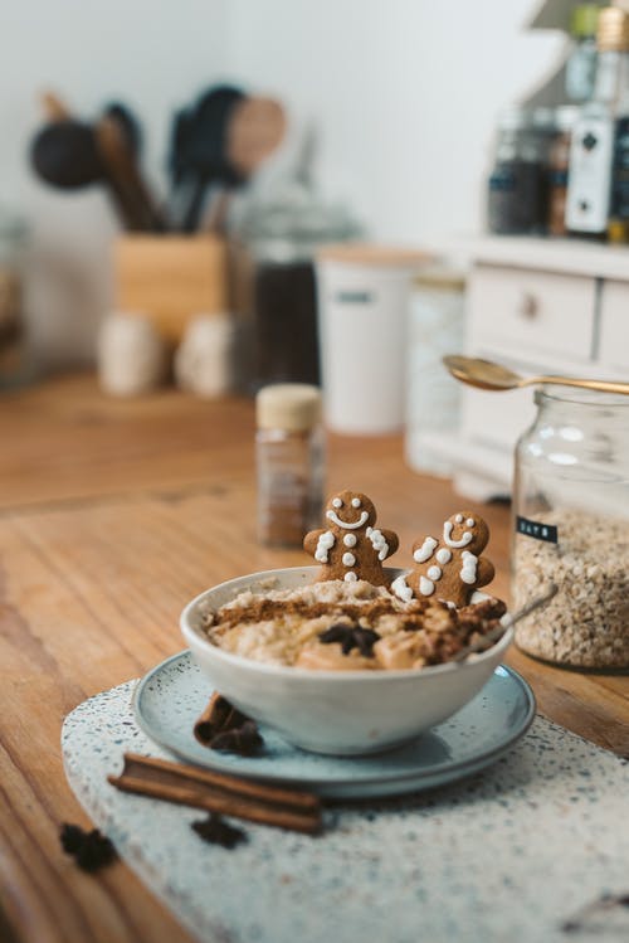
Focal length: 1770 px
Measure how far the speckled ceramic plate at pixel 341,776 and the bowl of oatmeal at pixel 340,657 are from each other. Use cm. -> 5.9 centimeters
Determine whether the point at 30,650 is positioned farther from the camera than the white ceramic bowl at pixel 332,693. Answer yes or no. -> Yes
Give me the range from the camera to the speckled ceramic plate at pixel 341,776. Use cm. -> 85.2 centimeters
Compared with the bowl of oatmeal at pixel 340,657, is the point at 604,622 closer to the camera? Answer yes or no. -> No
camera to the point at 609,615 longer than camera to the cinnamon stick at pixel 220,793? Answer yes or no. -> Yes
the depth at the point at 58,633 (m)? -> 1.140 meters
